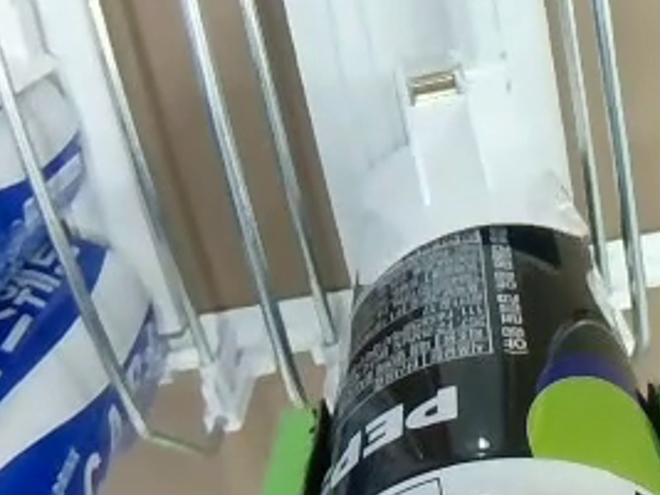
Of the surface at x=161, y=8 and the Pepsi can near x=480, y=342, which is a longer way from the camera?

surface at x=161, y=8

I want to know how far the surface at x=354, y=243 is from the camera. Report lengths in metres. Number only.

0.243

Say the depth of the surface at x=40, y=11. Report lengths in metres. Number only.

0.225

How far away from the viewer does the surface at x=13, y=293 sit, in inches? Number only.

7.8

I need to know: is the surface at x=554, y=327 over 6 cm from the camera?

yes

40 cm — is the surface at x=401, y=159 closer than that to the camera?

yes

